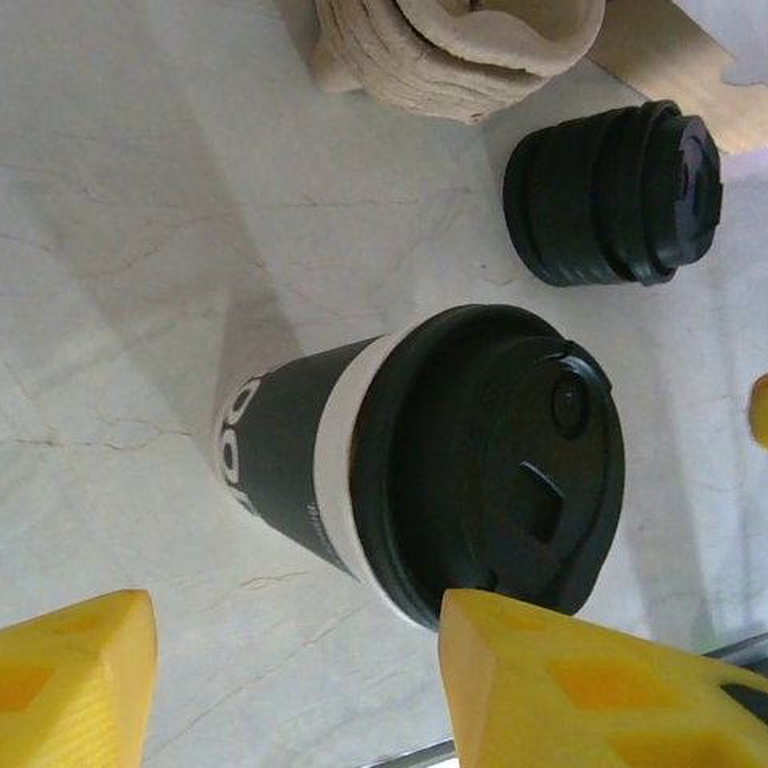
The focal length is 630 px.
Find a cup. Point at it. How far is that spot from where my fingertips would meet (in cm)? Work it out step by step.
Where the fingertips would meet: at (297, 623), depth ≈ 9.3 cm
Cup: at (440, 455), depth ≈ 14.3 cm
Forward = object depth - fingertip depth = 14.3 - 9.3 = 5.0 cm
Right of the fingertips ≈ 3.3 cm
Down from the fingertips ≈ -1.9 cm
Straight-line distance = sqrt(forward^2 + right^2 + down^2) = sqrt(5.0^2 + 3.3^2 + (-1.9)^2) = 6.3 cm
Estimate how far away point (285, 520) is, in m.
0.20
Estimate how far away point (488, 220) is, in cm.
33.2
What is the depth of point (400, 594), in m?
0.15
